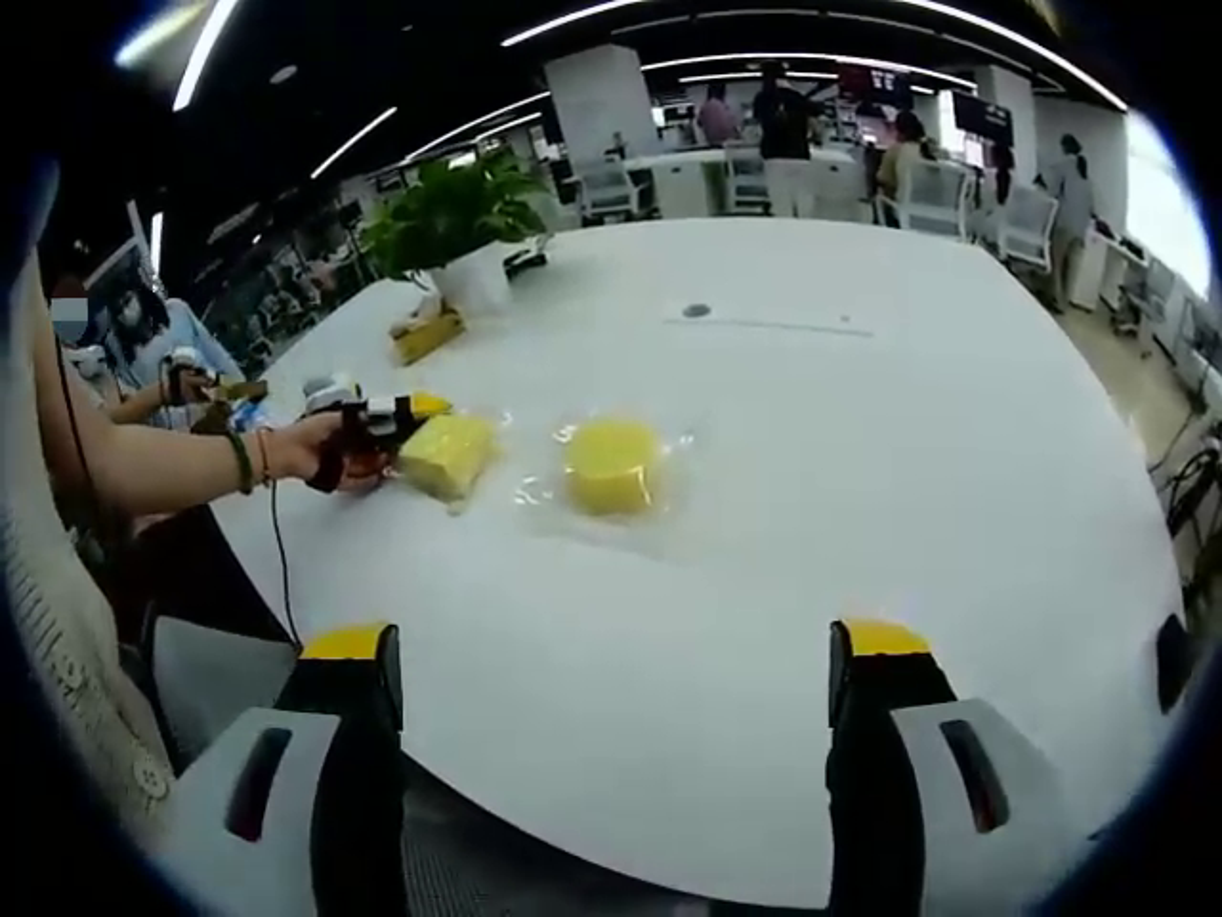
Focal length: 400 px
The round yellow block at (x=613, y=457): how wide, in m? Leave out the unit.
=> 0.072
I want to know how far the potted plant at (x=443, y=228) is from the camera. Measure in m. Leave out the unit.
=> 0.554
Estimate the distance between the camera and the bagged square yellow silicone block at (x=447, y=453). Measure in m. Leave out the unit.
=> 0.372
